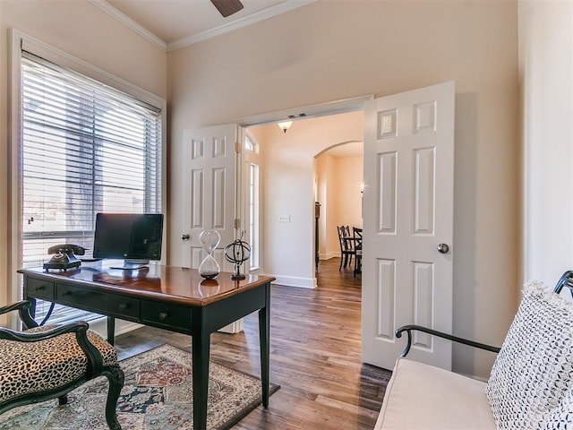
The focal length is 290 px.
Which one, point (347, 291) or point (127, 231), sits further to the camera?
point (347, 291)

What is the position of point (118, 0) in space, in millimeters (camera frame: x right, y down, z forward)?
(-1545, -1974, 2680)

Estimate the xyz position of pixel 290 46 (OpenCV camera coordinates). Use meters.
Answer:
(0.04, -1.59, 2.74)

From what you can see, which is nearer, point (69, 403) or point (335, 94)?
point (69, 403)

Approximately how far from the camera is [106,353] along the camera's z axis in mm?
1464

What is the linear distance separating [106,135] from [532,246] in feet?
11.5

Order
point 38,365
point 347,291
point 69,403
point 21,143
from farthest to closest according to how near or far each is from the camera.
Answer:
point 347,291, point 21,143, point 69,403, point 38,365

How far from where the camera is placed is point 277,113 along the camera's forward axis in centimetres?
277

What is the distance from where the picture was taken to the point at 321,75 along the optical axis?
8.50 feet

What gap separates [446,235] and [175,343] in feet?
8.10

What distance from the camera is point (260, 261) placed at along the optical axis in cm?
534

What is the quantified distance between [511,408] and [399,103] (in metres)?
1.93

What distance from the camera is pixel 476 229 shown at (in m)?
2.08

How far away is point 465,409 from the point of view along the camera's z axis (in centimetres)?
109

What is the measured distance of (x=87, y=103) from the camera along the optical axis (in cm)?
264

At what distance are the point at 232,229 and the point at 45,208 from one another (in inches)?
60.2

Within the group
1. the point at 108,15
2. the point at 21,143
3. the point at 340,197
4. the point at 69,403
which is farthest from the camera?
the point at 340,197

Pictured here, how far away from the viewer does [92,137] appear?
2689 millimetres

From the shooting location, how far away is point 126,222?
219cm

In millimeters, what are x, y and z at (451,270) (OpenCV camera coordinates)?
(1145, 382, 2018)

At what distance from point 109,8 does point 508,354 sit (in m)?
3.88

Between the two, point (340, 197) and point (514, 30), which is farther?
point (340, 197)

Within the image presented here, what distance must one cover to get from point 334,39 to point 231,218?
188 centimetres
